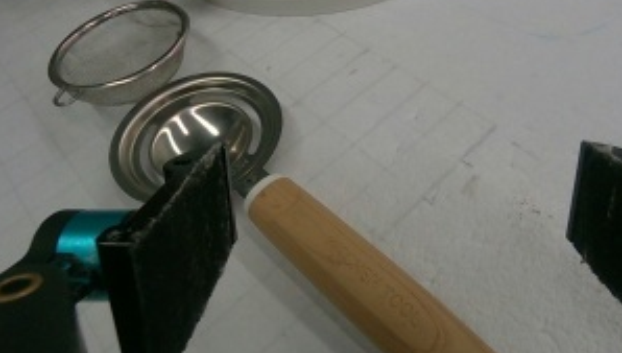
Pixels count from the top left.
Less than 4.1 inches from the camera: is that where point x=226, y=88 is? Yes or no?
No

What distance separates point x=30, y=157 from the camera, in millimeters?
226

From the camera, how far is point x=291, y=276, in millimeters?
167

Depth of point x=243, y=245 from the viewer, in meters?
0.178

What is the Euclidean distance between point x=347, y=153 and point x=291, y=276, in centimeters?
5.7

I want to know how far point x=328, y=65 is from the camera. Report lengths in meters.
0.226

